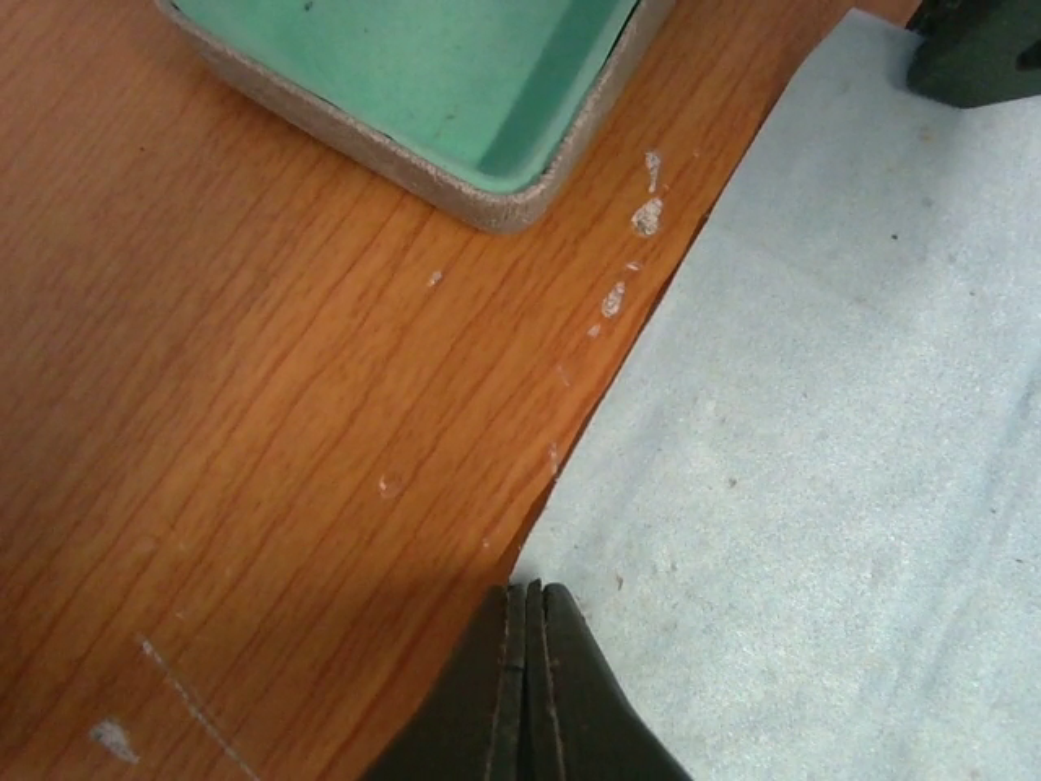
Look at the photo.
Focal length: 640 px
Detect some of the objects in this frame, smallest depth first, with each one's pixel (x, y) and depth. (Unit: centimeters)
- white cloth: [797, 527], 10.1 cm
- dark green plastic object: [488, 91], 10.7 cm

